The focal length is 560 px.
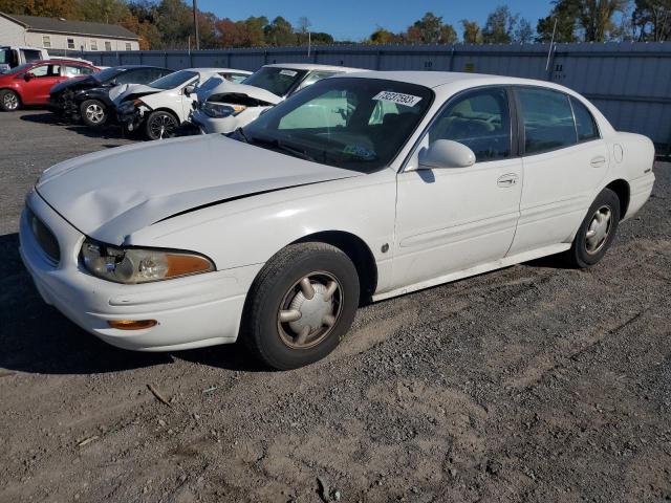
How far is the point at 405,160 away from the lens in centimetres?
332

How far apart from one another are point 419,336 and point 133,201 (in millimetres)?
1920

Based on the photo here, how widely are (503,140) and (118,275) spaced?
2674 millimetres

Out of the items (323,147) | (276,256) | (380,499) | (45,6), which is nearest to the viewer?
(380,499)

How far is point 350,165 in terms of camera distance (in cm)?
333

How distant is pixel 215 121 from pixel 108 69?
28.0 ft

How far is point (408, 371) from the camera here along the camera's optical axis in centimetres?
321

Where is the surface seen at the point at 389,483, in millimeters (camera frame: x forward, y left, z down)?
(2352, -227, 974)

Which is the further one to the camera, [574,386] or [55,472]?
[574,386]

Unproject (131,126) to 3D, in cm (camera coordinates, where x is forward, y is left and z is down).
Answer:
(1094, 398, -245)

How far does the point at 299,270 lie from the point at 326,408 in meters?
0.71

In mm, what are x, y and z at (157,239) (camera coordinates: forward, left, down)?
(2527, 801, -54)

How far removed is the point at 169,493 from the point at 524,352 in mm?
2273

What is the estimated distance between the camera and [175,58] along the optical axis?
27.4 meters

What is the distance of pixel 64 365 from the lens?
3.05m

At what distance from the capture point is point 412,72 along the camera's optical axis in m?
4.12

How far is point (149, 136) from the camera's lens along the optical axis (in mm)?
11125

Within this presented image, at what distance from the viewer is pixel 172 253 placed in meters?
2.55

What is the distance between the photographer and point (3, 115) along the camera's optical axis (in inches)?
604

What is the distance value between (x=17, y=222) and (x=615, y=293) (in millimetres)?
5463

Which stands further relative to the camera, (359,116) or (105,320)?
(359,116)

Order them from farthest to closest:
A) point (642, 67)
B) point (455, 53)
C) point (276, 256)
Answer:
point (455, 53) > point (642, 67) > point (276, 256)
